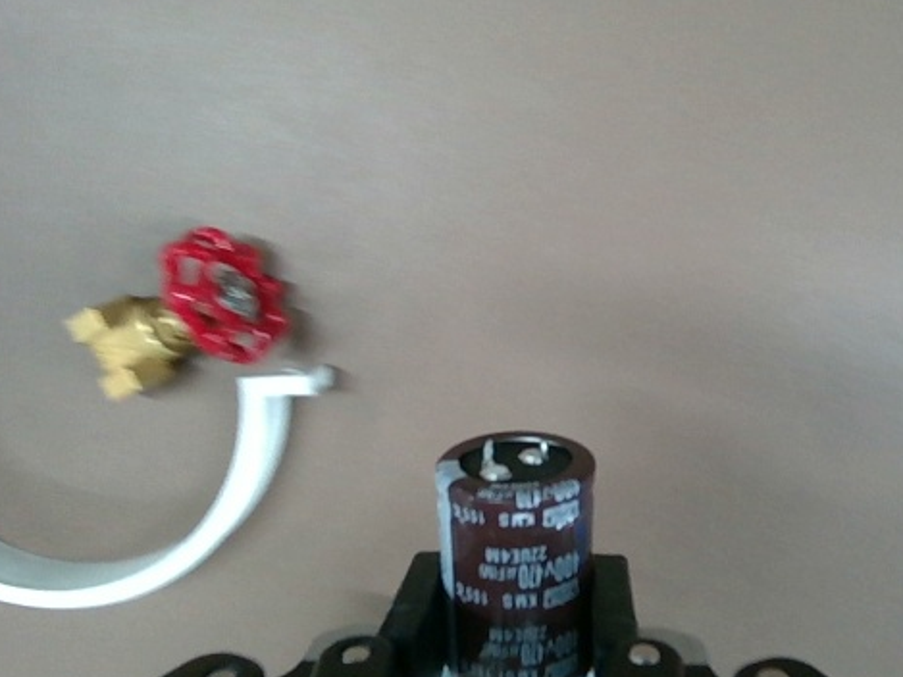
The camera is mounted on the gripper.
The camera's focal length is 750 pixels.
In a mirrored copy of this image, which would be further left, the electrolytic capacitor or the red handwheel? the electrolytic capacitor
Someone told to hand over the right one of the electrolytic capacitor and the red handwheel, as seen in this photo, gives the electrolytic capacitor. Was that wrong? no
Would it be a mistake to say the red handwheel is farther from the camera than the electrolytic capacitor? no
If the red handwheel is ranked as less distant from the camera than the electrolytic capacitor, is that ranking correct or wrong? wrong
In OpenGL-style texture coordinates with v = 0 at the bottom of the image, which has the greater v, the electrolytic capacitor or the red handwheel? the red handwheel
